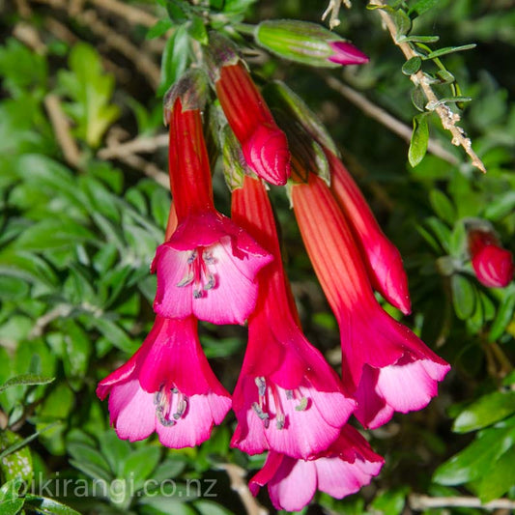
Q1. Which is greater in size, the flower bud at (306, 43) or the red flower tube at (280, 358)?
A1. red flower tube

Q2. In person, which is bigger, the green leaf at (89, 94) or the flower cluster at (263, 298)?
A2. flower cluster

Q3. Would the green leaf at (89, 94) make it through a 0.2in-wide passage?
A3. No.

Q4. Which lies at a shorter distance from the camera: the brown branch at (387, 119) or the flower bud at (306, 43)?
A4. flower bud

